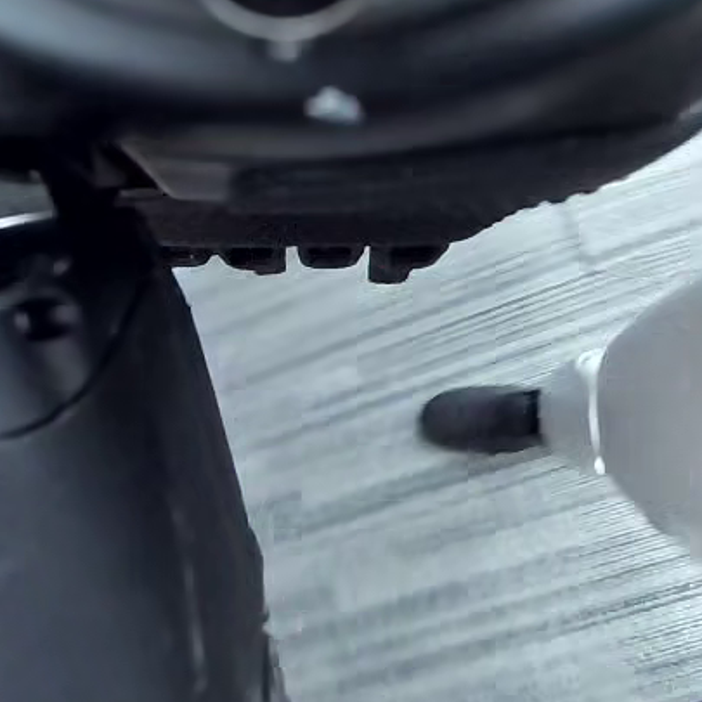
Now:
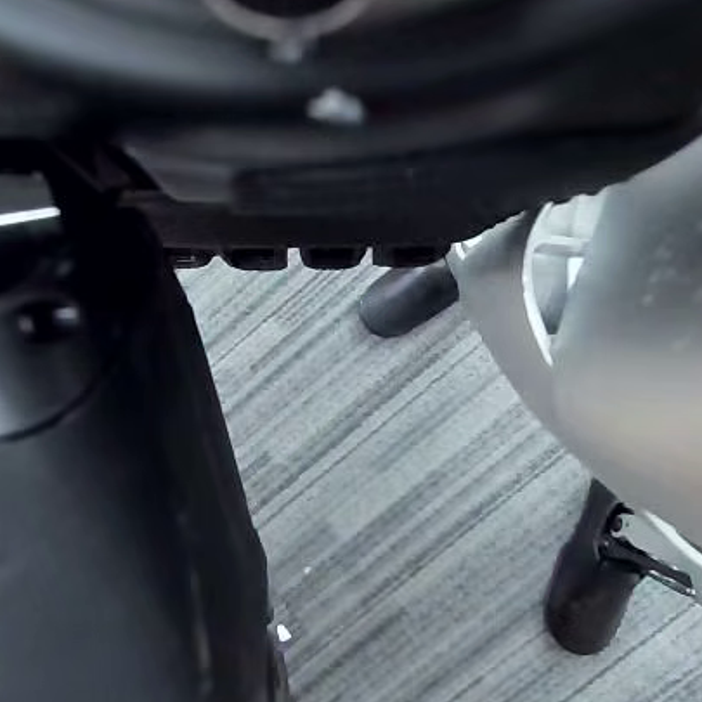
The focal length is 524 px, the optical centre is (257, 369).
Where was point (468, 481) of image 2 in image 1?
[488, 607]
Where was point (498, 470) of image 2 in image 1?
[524, 609]
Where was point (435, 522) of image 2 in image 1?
[441, 635]
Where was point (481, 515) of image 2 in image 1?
[493, 647]
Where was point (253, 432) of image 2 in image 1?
[296, 473]
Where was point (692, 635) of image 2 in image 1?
out of view
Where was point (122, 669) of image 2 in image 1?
on the gripper
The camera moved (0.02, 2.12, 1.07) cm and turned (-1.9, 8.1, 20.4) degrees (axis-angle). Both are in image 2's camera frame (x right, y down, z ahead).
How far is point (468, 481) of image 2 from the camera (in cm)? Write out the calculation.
In image 1: (488, 607)
Lens distortion: small
Corrected for the turn = (488, 607) rotated by (1.9, -8.1, -20.4) degrees = (463, 498)
Shift in y = 498 − 481 = 17 px
Pixels from centre = 498 − 369 = 129 px
Depth = (focal length × move down − pixels from centre × move ahead) ÷ shift = (524 × 2.12 − 129 × 1.07) ÷ 17 = (1110.88 − 138.03) ÷ 17 = 972.85 ÷ 17 = 57.2 cm
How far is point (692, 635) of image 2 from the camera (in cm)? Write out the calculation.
In image 1: out of view, so can't triangulate
Depth by eye ≈ 51.2 cm
